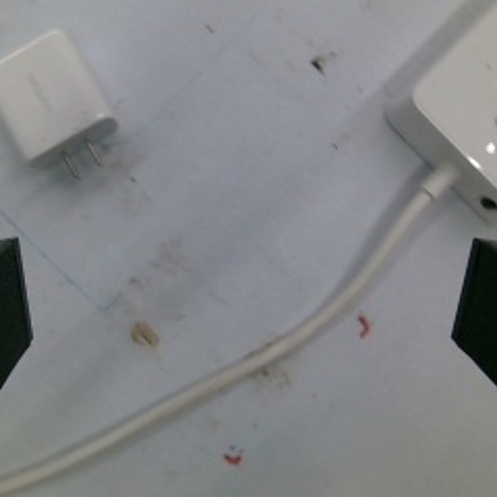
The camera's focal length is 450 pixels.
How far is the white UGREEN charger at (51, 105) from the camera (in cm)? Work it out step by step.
Actual size: about 5.6 cm
Opposite edges: (21, 49), (77, 153)
Size in the image = sqrt((77 - 21)^2 + (153 - 49)^2) = 118 px
Distance from the camera = focal length * actual size / size in the image = 450 * 5.6 / 118 = 21.4 cm
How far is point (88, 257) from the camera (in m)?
0.233
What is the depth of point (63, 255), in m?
0.233
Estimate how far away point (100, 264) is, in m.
0.233
